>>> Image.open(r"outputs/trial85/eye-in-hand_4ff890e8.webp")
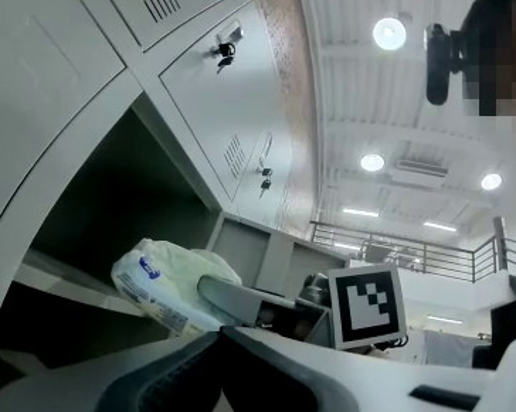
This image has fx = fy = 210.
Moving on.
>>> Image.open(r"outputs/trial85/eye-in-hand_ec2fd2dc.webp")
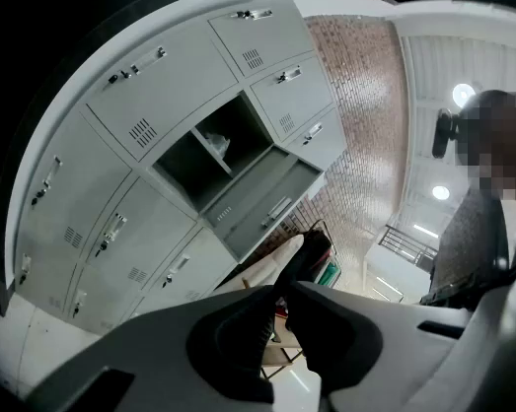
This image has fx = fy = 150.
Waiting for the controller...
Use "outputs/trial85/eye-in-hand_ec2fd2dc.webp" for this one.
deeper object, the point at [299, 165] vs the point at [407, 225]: point at [407, 225]
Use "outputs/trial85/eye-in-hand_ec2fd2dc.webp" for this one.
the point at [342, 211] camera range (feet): 6
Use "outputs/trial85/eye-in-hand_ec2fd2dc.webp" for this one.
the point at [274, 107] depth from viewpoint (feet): 2
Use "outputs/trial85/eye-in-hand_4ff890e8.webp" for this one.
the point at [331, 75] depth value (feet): 11
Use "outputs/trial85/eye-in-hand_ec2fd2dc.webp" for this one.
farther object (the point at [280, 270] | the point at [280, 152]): point at [280, 270]
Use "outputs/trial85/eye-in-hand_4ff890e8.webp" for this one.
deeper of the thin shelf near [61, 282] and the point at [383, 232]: point at [383, 232]
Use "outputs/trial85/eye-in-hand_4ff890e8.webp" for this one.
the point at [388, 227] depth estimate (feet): 17
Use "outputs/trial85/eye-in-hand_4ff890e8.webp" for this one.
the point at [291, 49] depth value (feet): 7
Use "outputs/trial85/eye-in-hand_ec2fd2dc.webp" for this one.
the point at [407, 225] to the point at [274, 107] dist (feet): 20
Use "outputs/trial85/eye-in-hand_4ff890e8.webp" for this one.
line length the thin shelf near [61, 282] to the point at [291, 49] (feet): 9
